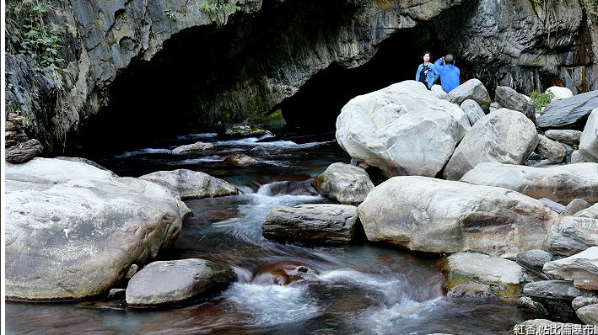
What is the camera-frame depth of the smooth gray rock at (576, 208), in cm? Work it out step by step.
Opposite edges: (560, 215), (587, 201)
Real size parallel to the image plane: about 37.0 cm
Size in pixels = sqrt((587 - 560)^2 + (215 - 201)^2) = 30 px
Focal length: about 510 px
Distance from the camera = focal length * real size / size in pixels = 510 * 37.0 / 30 = 629.0 cm
